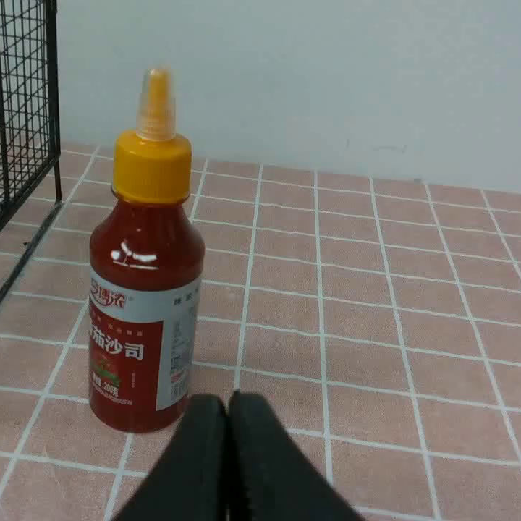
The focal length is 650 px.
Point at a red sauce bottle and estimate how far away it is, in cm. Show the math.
Pixel: (145, 289)
Endpoints: (89, 251), (204, 252)
Apparent size = √((204 − 89)² + (252 − 251)²) = 115 px
Physical size ≈ 4.9 cm
Distance from the camera = focal length × physical size ÷ apparent size = 650 × 4.9 ÷ 115 = 27.7 cm
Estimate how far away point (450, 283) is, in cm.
46.8
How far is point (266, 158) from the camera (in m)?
0.606
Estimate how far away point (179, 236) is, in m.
0.274
